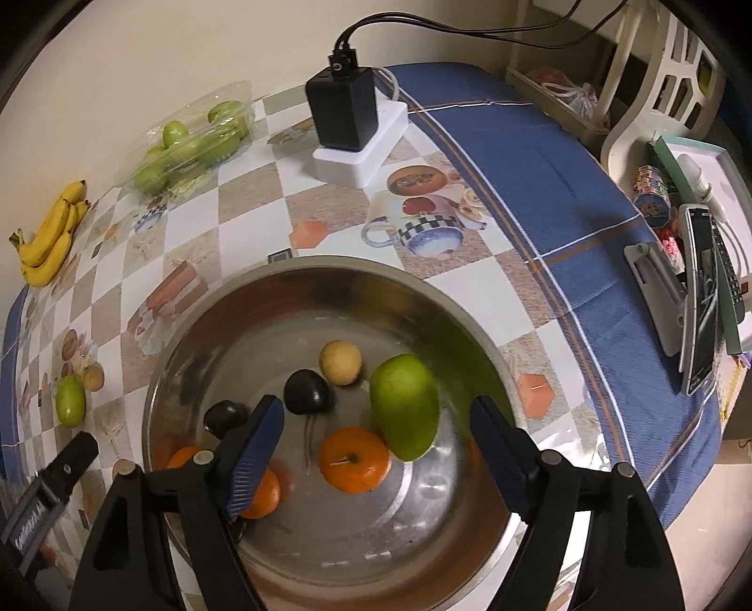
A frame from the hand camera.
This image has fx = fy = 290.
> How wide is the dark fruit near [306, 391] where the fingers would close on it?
1.0 inches.
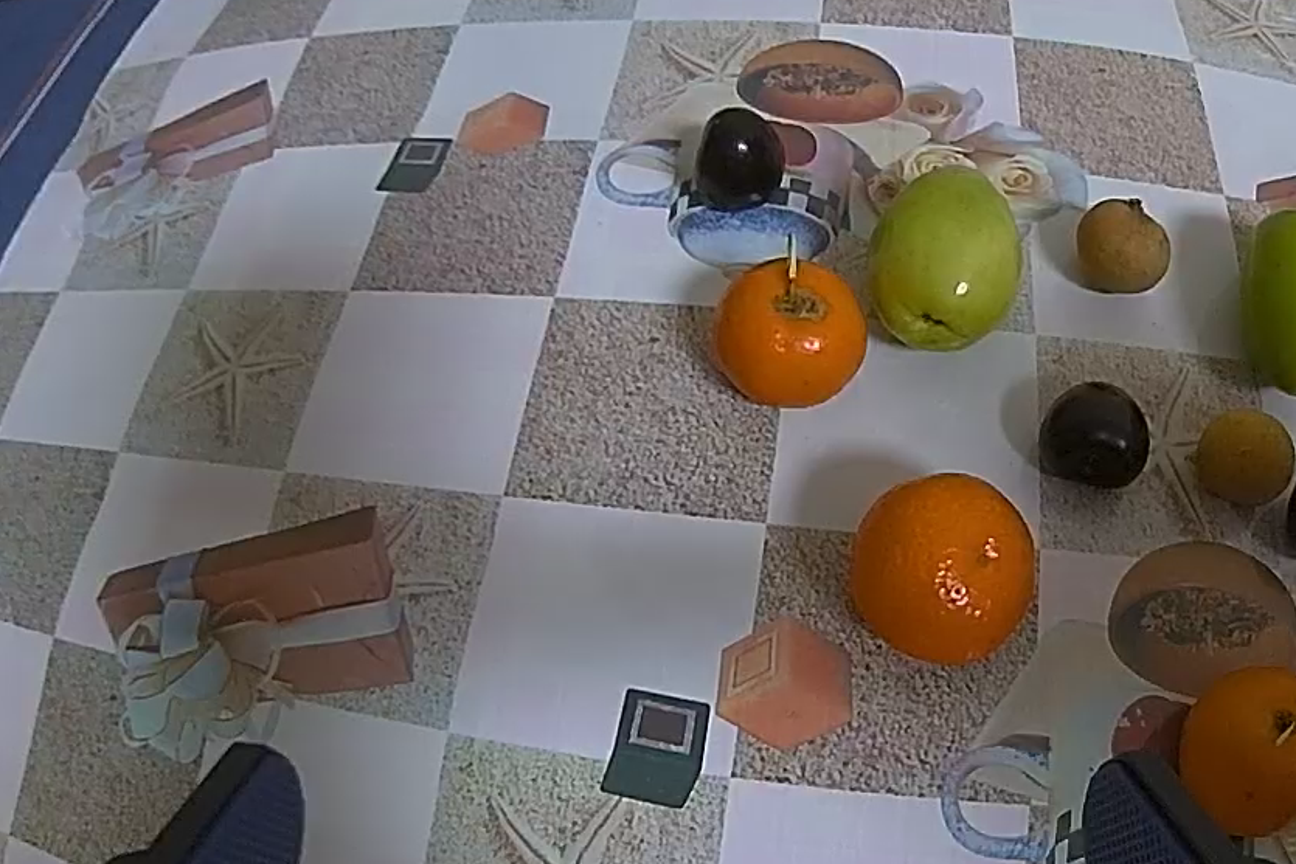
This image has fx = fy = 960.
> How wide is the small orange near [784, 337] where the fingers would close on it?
1.4 inches.
